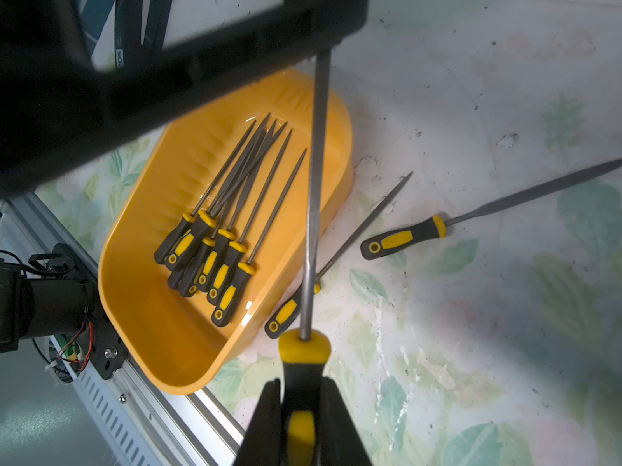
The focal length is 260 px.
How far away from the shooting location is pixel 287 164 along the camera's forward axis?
0.837 ft

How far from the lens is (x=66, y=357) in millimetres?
311

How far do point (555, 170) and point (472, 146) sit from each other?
0.052 meters

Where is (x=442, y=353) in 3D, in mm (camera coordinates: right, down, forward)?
(95, 82, 197)

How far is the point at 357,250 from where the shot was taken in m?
0.225

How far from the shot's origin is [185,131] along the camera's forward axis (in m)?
0.232

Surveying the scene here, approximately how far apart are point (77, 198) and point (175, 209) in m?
0.216

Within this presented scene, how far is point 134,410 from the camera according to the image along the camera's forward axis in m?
0.272

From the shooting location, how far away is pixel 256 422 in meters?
0.071

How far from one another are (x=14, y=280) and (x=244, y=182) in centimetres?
24.9

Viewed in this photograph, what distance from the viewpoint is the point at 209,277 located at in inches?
9.74

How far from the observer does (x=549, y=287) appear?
18.5 centimetres

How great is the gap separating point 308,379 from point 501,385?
0.573 feet

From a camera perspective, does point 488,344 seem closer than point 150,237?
Yes

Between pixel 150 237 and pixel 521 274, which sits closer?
pixel 521 274

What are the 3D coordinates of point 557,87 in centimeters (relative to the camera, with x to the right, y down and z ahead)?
(17.2, -9.5, 20.0)

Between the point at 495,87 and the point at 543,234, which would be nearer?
the point at 543,234

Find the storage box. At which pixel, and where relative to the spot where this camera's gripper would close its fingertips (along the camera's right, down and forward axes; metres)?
(143,322), offset (-0.149, 0.025, 0.136)
